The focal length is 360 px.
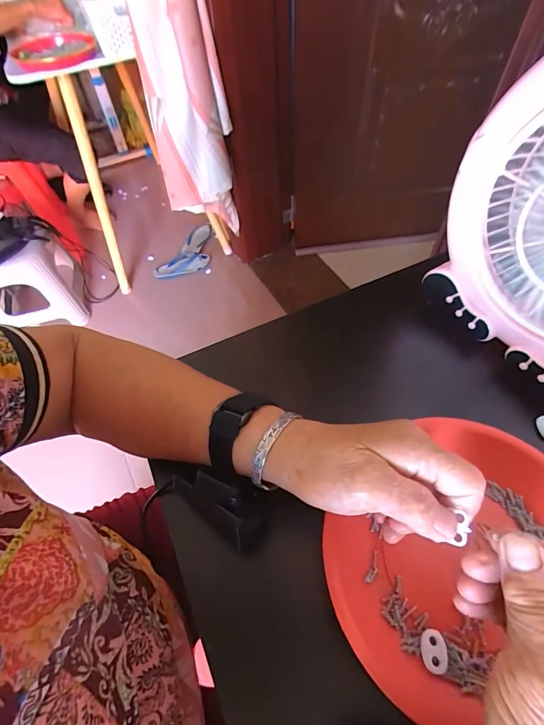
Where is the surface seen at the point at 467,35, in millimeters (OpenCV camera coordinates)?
(541, -907, 1006)

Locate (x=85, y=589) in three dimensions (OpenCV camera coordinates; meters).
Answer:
(-0.117, 0.143, 0.228)

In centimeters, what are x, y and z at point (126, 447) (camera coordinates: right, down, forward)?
(-12.3, 7.2, 30.6)

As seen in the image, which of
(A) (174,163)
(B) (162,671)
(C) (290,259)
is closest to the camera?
(B) (162,671)

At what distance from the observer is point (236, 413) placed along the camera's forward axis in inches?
9.71

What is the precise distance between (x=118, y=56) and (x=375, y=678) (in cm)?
137.6

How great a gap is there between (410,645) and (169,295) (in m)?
1.699

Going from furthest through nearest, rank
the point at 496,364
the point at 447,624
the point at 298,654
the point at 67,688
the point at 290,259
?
the point at 290,259 → the point at 496,364 → the point at 298,654 → the point at 447,624 → the point at 67,688

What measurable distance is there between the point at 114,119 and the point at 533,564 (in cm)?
260.3

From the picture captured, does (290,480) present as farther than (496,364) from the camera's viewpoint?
No

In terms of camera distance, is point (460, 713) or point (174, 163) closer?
point (460, 713)

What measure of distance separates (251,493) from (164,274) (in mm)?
1454

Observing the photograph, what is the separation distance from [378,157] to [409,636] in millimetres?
1514

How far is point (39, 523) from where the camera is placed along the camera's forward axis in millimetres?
239

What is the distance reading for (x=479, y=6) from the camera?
0.947 m

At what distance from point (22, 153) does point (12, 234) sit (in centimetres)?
29.1

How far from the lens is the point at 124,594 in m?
0.298

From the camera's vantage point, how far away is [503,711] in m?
0.156

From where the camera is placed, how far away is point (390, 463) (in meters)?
0.196

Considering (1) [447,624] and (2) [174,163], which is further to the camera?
(2) [174,163]

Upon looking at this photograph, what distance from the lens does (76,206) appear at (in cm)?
164.5

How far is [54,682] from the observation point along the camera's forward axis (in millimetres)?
192

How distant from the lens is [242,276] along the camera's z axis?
1.671 meters
